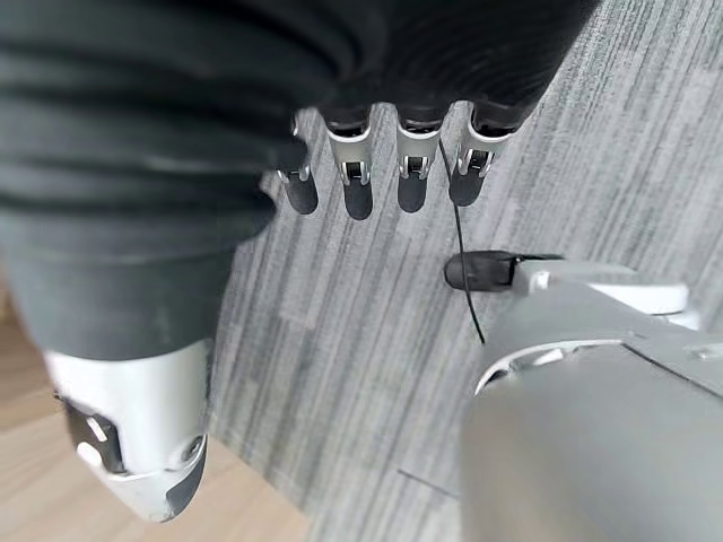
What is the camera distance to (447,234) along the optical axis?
597 millimetres

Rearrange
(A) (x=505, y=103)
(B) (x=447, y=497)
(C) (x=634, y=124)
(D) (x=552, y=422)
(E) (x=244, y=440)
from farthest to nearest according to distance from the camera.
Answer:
(E) (x=244, y=440) > (B) (x=447, y=497) > (C) (x=634, y=124) > (D) (x=552, y=422) > (A) (x=505, y=103)

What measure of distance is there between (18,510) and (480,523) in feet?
1.82

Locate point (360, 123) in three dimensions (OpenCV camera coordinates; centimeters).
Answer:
(0.6, -6.5, 13.8)

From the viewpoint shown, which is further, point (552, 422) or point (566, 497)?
point (552, 422)

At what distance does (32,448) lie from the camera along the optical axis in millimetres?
486

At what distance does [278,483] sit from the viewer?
732 millimetres

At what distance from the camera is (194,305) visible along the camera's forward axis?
64 millimetres

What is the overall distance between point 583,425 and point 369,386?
22.08 inches

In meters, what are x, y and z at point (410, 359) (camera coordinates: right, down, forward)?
(0.117, 0.124, 0.637)

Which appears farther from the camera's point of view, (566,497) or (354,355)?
(354,355)

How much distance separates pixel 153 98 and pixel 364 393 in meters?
0.66

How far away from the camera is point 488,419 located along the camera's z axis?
0.15 metres

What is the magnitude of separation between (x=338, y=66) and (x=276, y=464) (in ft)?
2.58

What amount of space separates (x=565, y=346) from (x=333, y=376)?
546 mm

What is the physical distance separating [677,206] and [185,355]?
695 mm

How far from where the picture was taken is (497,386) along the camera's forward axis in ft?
0.53

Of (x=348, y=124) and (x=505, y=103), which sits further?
(x=348, y=124)

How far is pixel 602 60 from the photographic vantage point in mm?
515

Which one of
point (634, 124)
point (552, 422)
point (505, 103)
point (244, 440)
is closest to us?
point (505, 103)

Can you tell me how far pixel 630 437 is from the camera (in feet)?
0.35

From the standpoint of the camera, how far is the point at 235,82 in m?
0.05

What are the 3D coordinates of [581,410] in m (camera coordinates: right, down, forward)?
(0.082, 0.042, 0.124)
